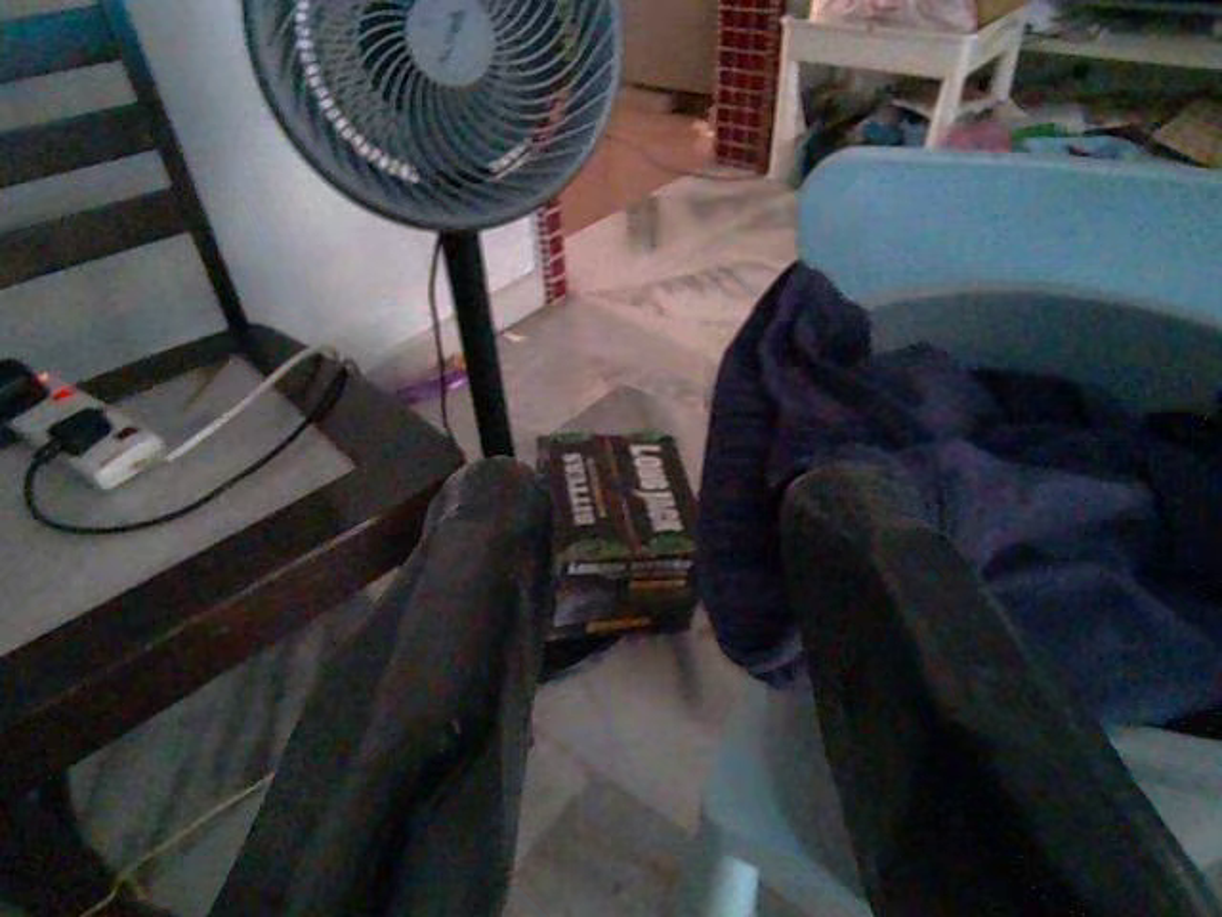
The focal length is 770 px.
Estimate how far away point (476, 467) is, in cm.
9.6
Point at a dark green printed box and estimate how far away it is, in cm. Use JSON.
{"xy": [615, 526], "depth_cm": 99.2}
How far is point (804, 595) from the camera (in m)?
0.093
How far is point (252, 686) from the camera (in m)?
1.010
